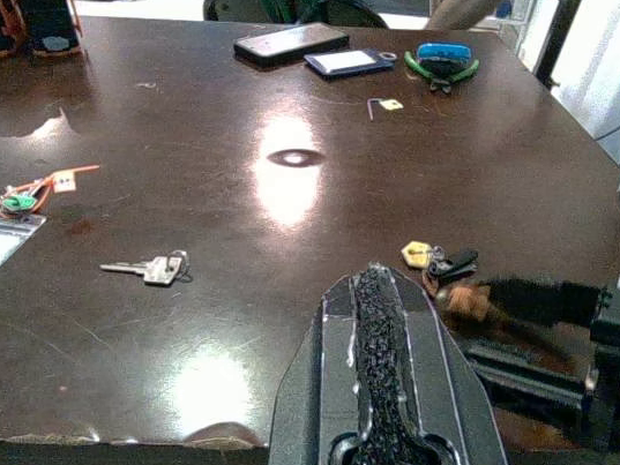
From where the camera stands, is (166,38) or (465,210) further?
(166,38)

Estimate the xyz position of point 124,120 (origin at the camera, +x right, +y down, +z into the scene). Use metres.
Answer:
(-0.191, -0.115, 0.484)

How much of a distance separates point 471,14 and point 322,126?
0.73m

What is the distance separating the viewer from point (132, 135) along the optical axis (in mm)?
461

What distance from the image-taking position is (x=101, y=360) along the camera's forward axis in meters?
0.26

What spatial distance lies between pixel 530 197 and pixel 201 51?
0.48 metres

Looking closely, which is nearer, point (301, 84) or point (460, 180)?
point (460, 180)

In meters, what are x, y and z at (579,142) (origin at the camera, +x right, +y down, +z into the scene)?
(0.280, -0.094, 0.481)

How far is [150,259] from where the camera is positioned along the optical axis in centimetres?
32.4

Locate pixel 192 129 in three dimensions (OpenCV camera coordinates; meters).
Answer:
(-0.118, -0.103, 0.473)

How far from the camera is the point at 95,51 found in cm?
63.4

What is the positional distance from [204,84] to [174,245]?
295mm

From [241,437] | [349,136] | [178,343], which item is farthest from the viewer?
[349,136]

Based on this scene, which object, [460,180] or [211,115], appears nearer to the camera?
[460,180]

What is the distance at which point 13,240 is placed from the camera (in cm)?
33.4

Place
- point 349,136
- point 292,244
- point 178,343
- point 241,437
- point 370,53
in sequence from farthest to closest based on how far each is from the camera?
point 370,53, point 349,136, point 292,244, point 178,343, point 241,437

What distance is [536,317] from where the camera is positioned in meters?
0.27

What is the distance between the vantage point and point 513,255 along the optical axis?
33.5 centimetres

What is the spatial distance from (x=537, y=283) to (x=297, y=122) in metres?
0.30

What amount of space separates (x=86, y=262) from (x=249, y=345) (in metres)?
0.14

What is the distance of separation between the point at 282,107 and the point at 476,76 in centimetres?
27.6

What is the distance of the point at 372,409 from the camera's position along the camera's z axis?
69 millimetres

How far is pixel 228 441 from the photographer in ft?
0.74
